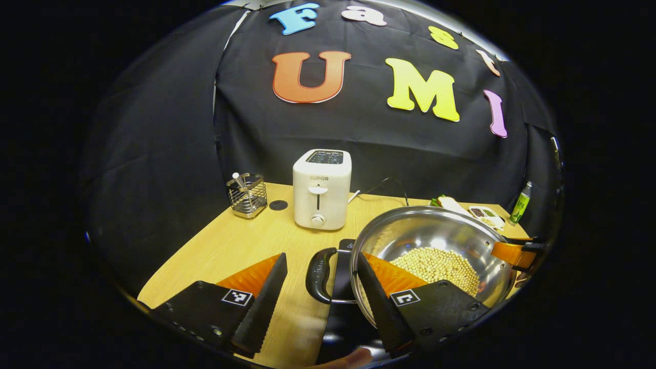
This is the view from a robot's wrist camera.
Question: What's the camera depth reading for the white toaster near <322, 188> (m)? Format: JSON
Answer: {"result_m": 0.296}

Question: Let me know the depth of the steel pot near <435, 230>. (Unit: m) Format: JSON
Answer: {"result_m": 0.222}

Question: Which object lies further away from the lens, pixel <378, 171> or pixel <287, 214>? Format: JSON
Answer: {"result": "pixel <378, 171>"}

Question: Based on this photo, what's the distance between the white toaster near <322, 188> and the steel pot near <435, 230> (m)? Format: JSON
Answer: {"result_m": 0.220}

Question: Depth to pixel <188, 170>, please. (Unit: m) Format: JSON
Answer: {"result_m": 0.440}

